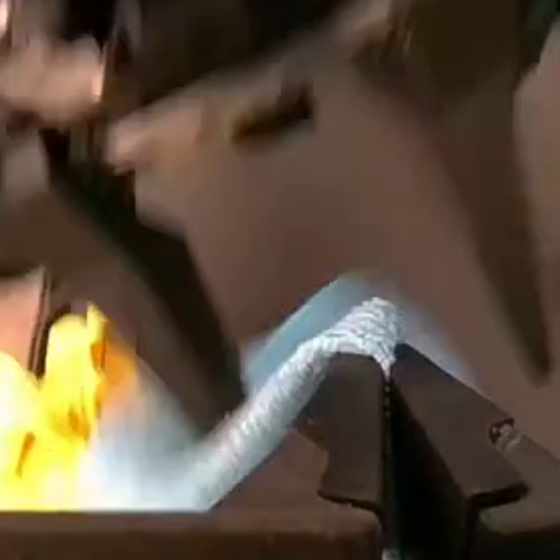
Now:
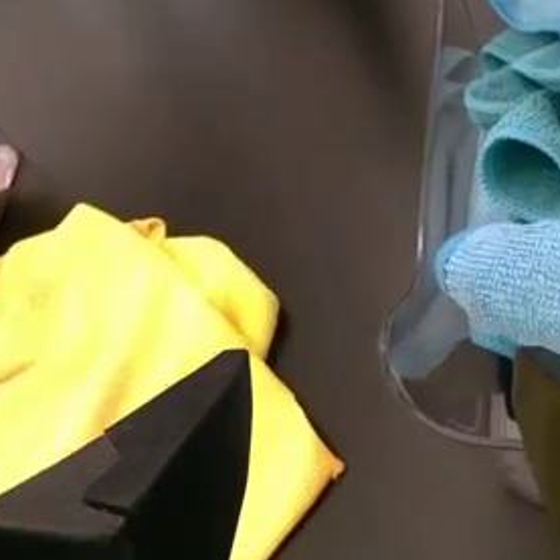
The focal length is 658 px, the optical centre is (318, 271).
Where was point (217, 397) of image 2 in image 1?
on the gripper
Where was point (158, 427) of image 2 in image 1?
on the gripper
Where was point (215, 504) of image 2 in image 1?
on the gripper
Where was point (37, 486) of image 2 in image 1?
on the gripper
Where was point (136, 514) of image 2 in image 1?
on the gripper
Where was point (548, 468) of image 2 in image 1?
on the gripper
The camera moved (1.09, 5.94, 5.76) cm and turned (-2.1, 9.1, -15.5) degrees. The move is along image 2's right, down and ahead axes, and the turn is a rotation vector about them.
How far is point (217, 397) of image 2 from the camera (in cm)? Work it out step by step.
In image 1: it moves with the camera, so can't triangulate
Depth ~ 8.6 cm
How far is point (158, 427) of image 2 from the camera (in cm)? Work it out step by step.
In image 1: it moves with the camera, so can't triangulate
Depth ~ 7.4 cm
